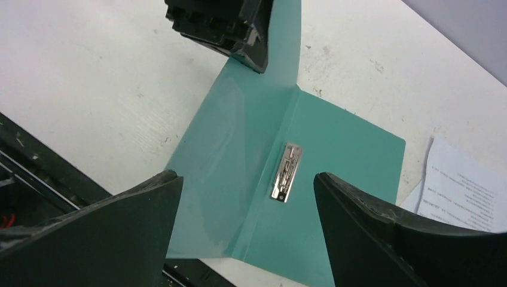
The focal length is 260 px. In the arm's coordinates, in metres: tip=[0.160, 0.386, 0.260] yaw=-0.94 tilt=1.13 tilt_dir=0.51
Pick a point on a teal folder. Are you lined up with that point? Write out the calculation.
Teal folder: at (280, 243)
Going straight down, the gripper lands at: (207, 195)
Gap right in the image ≈ 0.114 m
Gap up in the image ≈ -0.072 m
Image right, in the arm's axes = (cos(yaw), sin(yaw)) = (cos(-0.94), sin(-0.94)) = (0.590, -0.808)
Image up, in the arm's axes = (-sin(yaw), cos(yaw)) = (0.808, 0.590)
Move = gap right × image right + gap up × image up = 0.114 × (0.590, -0.808) + (-0.072) × (0.808, 0.590) = (0.009, -0.135) m
New position = tip + move = (0.160, 0.386) + (0.009, -0.135) = (0.169, 0.251) m
Distance to move = √(0.009² + (-0.135)²) = 0.135 m
Lined up (within 0.02 m)? 0.135 ≥ 0.02, so no
